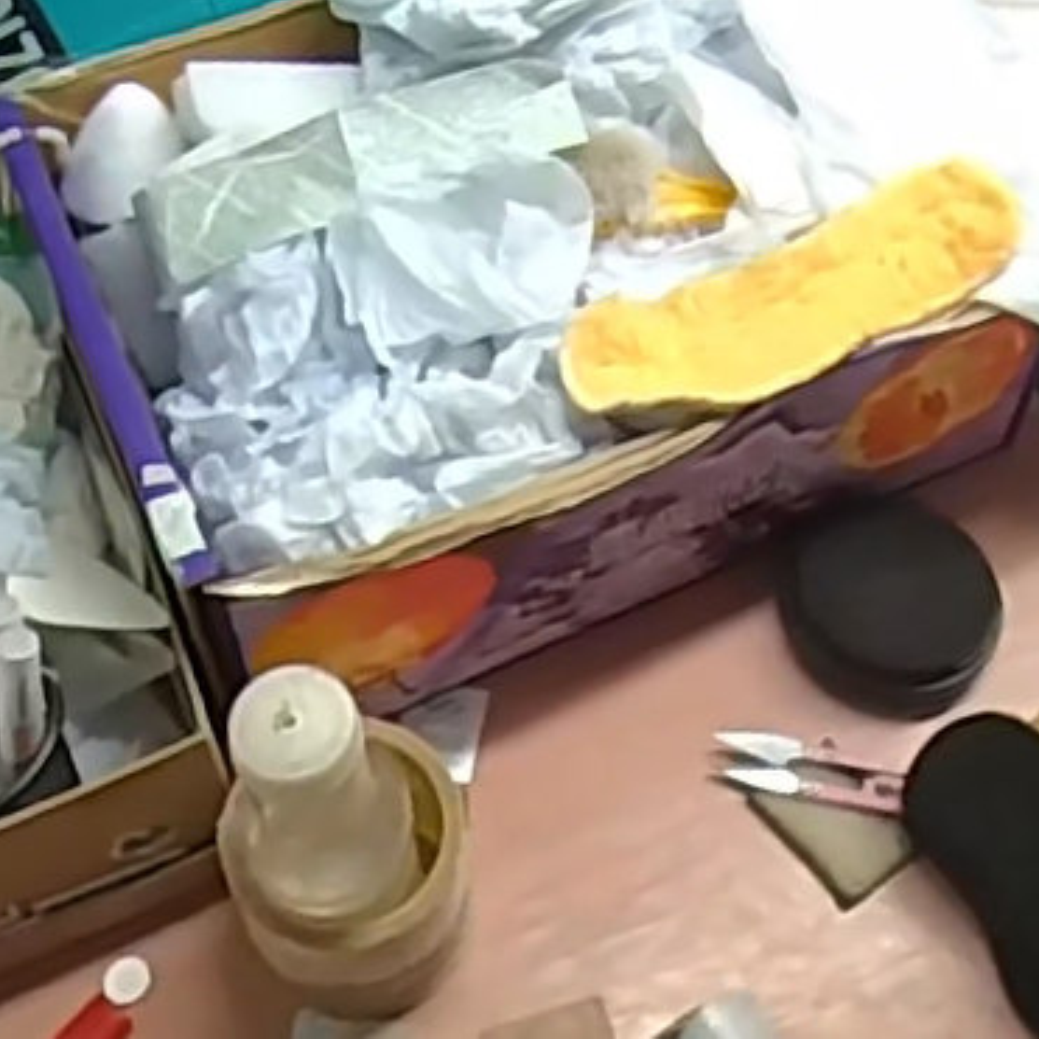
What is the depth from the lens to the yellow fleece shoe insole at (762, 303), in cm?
63.2
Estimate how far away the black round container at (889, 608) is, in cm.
70.3
